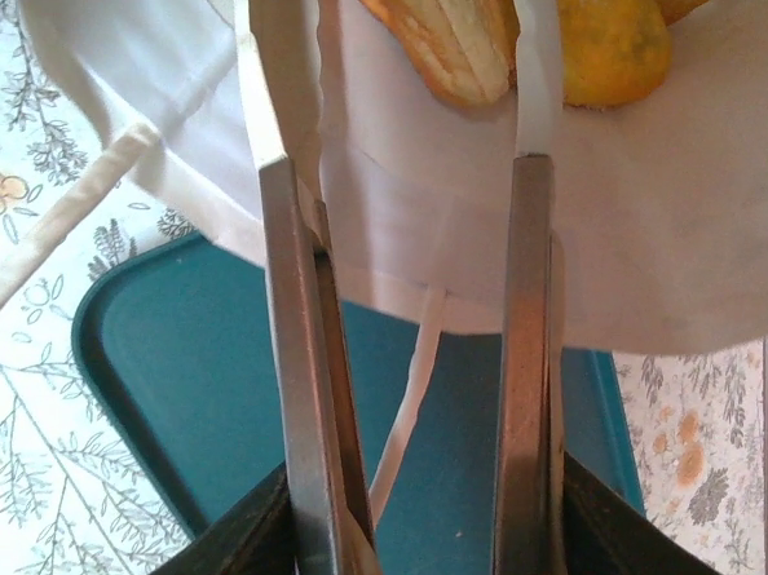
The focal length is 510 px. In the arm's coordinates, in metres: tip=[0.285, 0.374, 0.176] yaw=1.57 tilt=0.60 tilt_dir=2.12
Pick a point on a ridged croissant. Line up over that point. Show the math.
Ridged croissant: at (433, 38)
Where the gripper would land: (426, 475)
Gap right in the image: about 0.057 m
Gap up in the image: about 0.113 m
Image right, in the arm's axes = (cos(yaw), sin(yaw)) = (cos(1.57), sin(1.57)) = (0.001, 1.000)
Image up, in the arm's axes = (-sin(yaw), cos(yaw)) = (-1.000, 0.001)
Move = gap right * image right + gap up * image up = 0.057 * (0.001, 1.000) + 0.113 * (-1.000, 0.001) = (-0.113, 0.057) m
Target = tip + move = (0.285, 0.374) + (-0.113, 0.057) = (0.172, 0.431) m
Length of the move = sqrt((-0.113)^2 + 0.057^2) = 0.127 m
Lined up to begin with (within 0.02 m)? 0.127 >= 0.02, so no
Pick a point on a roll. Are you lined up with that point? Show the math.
Roll: at (608, 38)
Where the gripper would land: (426, 475)
Gap right in the image: about 0.120 m
Gap up in the image: about 0.115 m
Image right, in the arm's axes = (cos(yaw), sin(yaw)) = (cos(1.57), sin(1.57)) = (0.001, 1.000)
Image up, in the arm's axes = (-sin(yaw), cos(yaw)) = (-1.000, 0.001)
Move = gap right * image right + gap up * image up = 0.120 * (0.001, 1.000) + 0.115 * (-1.000, 0.001) = (-0.115, 0.120) m
Target = tip + move = (0.285, 0.374) + (-0.115, 0.120) = (0.170, 0.494) m
Length of the move = sqrt((-0.115)^2 + 0.120^2) = 0.166 m
Lined up (within 0.02 m)? 0.166 >= 0.02, so no
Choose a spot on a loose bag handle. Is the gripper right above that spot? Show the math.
Loose bag handle: at (414, 388)
Where the gripper would land: (426, 475)
Gap right in the image: about 0.086 m (measured in the arm's xy plane; from this camera angle, the point appears left of the landing spot)
Gap up in the image: about -0.044 m (measured in the arm's xy plane; from this camera angle, the point appears above the landing spot)
Image right, in the arm's axes = (cos(yaw), sin(yaw)) = (cos(1.57), sin(1.57)) = (0.001, 1.000)
Image up, in the arm's axes = (-sin(yaw), cos(yaw)) = (-1.000, 0.001)
Move = gap right * image right + gap up * image up = 0.086 * (0.001, 1.000) + (-0.044) * (-1.000, 0.001) = (0.044, 0.086) m
Target = tip + move = (0.285, 0.374) + (0.044, 0.086) = (0.329, 0.460) m
Length of the move = sqrt(0.044^2 + 0.086^2) = 0.097 m
Lined up (within 0.02 m)? 0.097 >= 0.02, so no
